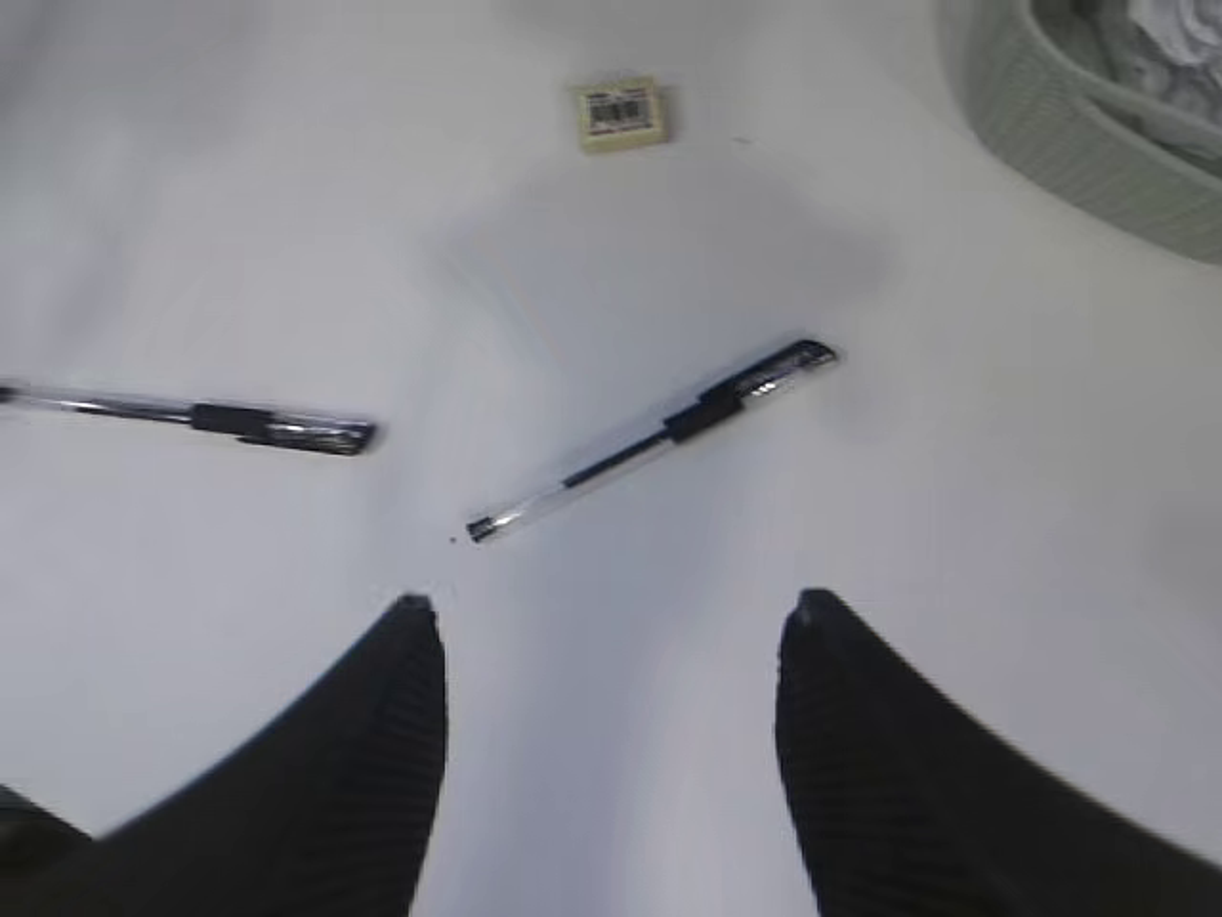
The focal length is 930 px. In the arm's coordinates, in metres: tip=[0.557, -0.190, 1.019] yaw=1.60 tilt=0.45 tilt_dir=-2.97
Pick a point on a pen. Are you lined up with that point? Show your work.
Pen: pixel (652, 442)
Spot straight below the gripper: (635, 504)
Gap right in the image: about 0.007 m
Gap up in the image: about 0.023 m
Image right, in the arm's axes = (cos(yaw), sin(yaw)) = (cos(1.60), sin(1.60)) = (-0.029, 1.000)
Image up, in the arm's axes = (-sin(yaw), cos(yaw)) = (-1.000, -0.029)
Move = gap right * image right + gap up * image up = 0.007 * (-0.029, 1.000) + 0.023 * (-1.000, -0.029) = (-0.023, 0.006) m
Goal = tip + move = (0.557, -0.190) + (-0.023, 0.006) = (0.534, -0.184) m
Length of the move = sqrt((-0.023)^2 + 0.006^2) = 0.024 m
Lined up (within 0.02 m)? 0.024 >= 0.02, so no
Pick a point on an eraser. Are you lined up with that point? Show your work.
Eraser: pixel (625, 109)
Spot straight below the gripper: (635, 504)
Gap right in the image: about -0.004 m
Gap up in the image: about 0.149 m
Image right, in the arm's axes = (cos(yaw), sin(yaw)) = (cos(1.60), sin(1.60)) = (-0.029, 1.000)
Image up, in the arm's axes = (-sin(yaw), cos(yaw)) = (-1.000, -0.029)
Move = gap right * image right + gap up * image up = -0.004 * (-0.029, 1.000) + 0.149 * (-1.000, -0.029) = (-0.149, -0.008) m
Goal = tip + move = (0.557, -0.190) + (-0.149, -0.008) = (0.408, -0.198) m
Length of the move = sqrt((-0.149)^2 + (-0.008)^2) = 0.149 m
Lined up (within 0.02 m)? 0.149 >= 0.02, so no
